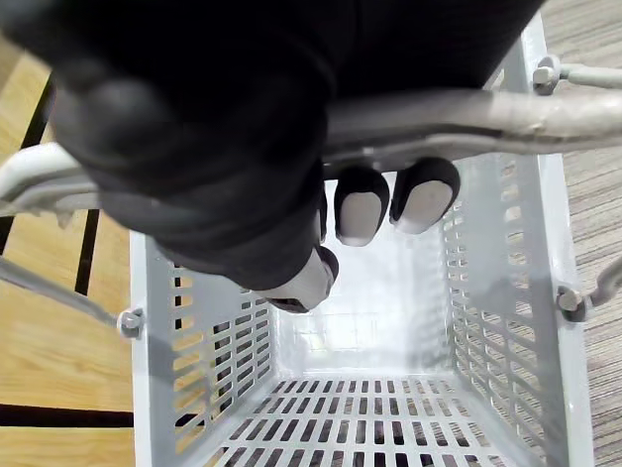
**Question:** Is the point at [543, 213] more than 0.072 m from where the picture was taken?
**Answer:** Yep.

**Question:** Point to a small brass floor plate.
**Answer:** Can't see any small brass floor plate.

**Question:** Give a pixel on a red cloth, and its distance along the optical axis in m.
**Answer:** No red cloth in this image.

